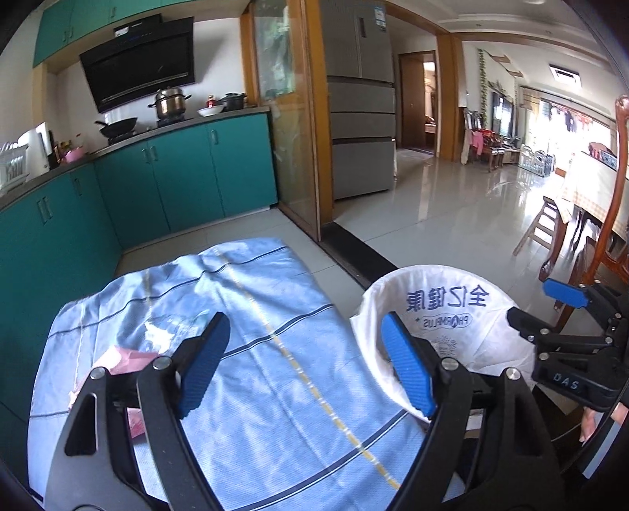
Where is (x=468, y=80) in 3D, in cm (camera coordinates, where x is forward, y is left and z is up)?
(264.4, -283.7, 299.4)

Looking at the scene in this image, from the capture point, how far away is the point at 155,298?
32.8 centimetres

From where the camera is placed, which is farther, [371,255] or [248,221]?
[248,221]

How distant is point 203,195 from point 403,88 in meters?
4.337

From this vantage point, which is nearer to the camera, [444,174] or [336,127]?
[336,127]

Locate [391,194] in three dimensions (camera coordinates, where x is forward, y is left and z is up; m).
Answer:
(2.025, -0.771, 0.519)

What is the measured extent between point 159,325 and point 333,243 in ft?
3.764

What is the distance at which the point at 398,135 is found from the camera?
405.1 centimetres

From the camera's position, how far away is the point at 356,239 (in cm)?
138.6

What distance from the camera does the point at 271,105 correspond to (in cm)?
144.6

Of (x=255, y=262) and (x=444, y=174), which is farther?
(x=444, y=174)

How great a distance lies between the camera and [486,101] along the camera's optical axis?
2.990 metres

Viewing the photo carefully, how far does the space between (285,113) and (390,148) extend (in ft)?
3.351

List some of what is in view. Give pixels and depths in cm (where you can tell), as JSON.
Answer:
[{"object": "blue cloth-covered table", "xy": [256, 298], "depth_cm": 32.2}, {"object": "pink wrapper", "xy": [117, 360], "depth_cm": 16.7}, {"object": "clear plastic scrap", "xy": [161, 334]}, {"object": "bin", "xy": [451, 314], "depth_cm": 36.8}, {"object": "fridge", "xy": [362, 117], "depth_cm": 160.0}]

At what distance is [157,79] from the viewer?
1261 millimetres

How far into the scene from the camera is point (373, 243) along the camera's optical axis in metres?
1.367

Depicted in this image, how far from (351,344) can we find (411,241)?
1263 millimetres

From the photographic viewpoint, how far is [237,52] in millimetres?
1510
